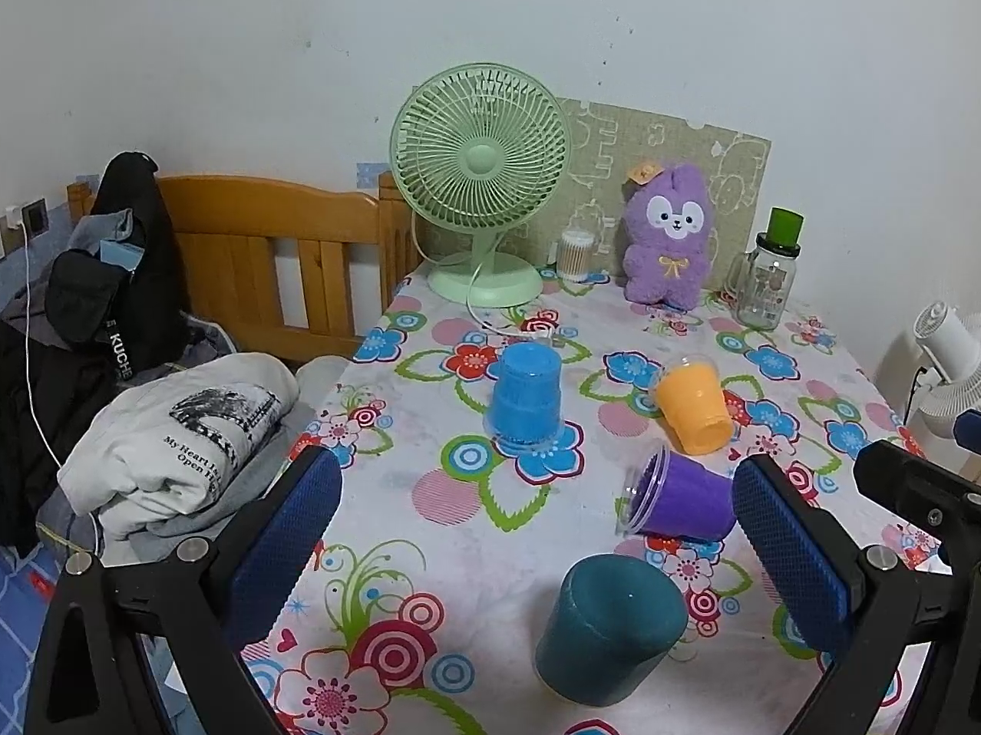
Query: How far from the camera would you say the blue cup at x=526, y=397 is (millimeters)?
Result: The camera is 403 millimeters from the blue cup at x=526, y=397.
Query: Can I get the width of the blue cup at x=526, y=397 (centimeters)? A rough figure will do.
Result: It measures about 6 centimeters.
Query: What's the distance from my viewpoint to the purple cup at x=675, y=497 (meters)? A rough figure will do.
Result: The depth is 0.31 meters.
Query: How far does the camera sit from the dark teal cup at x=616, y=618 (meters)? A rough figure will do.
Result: 0.18 meters.
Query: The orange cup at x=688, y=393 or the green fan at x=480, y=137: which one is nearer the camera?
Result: It looks like the orange cup is nearer.
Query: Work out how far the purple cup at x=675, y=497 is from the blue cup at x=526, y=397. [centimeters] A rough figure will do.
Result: Estimated: 15 centimeters.
